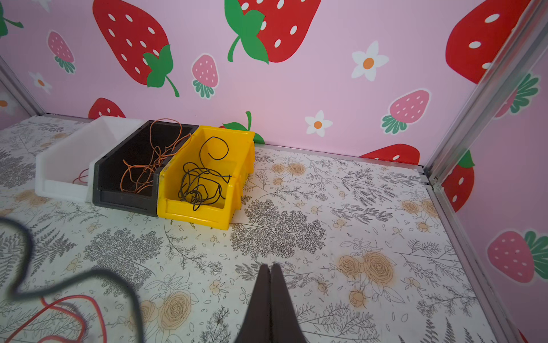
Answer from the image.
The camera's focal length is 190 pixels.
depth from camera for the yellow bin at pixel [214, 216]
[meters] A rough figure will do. 0.30 m
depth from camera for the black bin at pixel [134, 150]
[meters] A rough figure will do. 0.38 m
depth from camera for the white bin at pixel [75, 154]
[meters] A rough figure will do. 0.39 m
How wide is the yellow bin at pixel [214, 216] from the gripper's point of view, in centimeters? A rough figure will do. 13 cm
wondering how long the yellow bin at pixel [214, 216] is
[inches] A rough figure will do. 7 in
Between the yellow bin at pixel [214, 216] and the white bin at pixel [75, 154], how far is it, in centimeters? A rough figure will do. 34 cm
